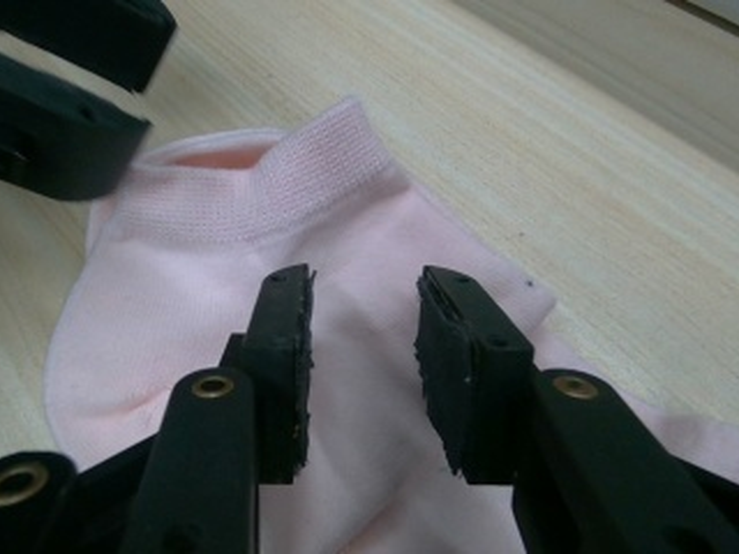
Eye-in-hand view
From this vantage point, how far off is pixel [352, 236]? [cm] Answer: 12.5 centimeters.
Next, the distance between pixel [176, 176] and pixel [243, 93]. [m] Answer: 0.046 meters.
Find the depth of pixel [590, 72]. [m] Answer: 0.155 meters.
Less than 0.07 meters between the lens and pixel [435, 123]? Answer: Nope.
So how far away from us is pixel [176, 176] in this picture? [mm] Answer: 123 millimeters.
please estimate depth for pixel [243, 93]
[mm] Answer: 154 millimeters.
